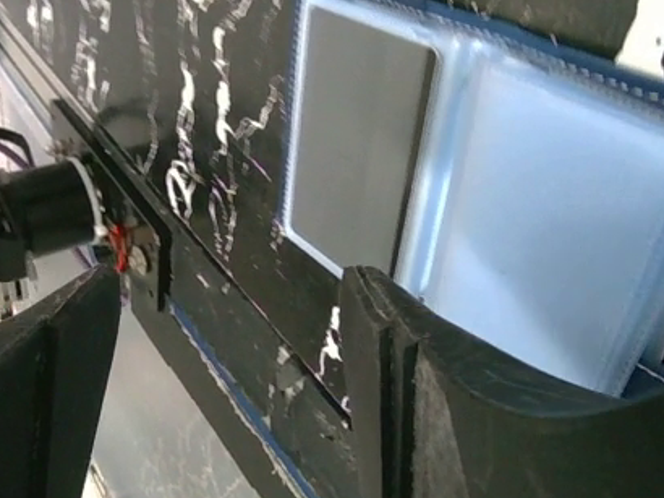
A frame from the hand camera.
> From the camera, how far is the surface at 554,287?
The depth of the surface at 554,287 is 0.150 m.
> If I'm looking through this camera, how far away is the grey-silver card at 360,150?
Looking through the camera, the grey-silver card at 360,150 is about 0.201 m away.
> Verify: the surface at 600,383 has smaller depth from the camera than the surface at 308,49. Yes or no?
Yes
